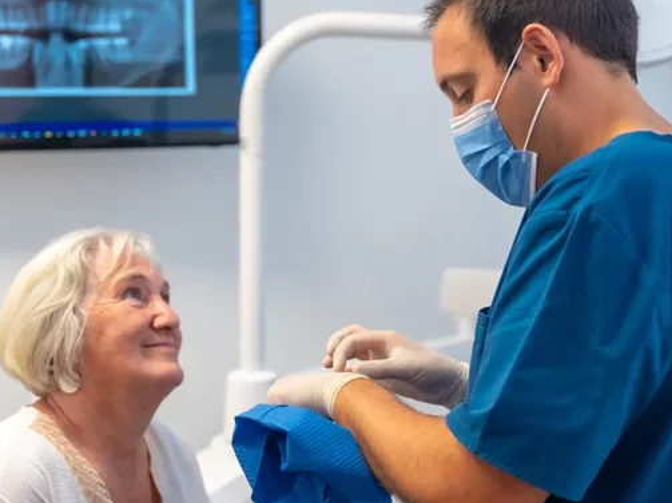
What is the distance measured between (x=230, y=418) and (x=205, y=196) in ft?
2.04

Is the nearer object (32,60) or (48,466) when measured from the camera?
(48,466)

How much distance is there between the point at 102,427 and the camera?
1429 millimetres

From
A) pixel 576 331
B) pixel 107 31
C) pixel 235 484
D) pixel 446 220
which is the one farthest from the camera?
pixel 446 220

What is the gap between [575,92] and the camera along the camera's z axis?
93 centimetres

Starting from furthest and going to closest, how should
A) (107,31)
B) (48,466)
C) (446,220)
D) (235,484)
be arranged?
(446,220)
(107,31)
(235,484)
(48,466)

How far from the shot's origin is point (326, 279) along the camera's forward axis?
2.30 meters

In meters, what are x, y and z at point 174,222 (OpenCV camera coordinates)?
(-0.34, -0.06, 2.19)

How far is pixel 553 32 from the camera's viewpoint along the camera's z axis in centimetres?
92

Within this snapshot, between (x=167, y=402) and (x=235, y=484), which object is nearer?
(x=235, y=484)

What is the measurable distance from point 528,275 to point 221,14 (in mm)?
1357

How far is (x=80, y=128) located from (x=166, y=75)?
20 cm

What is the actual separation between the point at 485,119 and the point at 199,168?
1.28 metres

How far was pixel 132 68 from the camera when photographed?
6.64ft

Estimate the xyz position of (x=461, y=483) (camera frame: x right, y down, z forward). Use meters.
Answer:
(0.10, 0.19, 0.83)

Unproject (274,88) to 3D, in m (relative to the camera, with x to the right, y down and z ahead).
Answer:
(-0.13, -0.35, 2.22)

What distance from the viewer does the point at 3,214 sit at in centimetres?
209

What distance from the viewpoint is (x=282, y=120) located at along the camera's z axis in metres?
2.22

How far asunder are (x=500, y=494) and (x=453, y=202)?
1594 millimetres

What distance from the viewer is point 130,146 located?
2049 mm

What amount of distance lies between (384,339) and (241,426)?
0.88 ft

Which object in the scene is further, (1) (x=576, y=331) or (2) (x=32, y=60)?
(2) (x=32, y=60)

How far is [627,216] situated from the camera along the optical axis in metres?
0.81
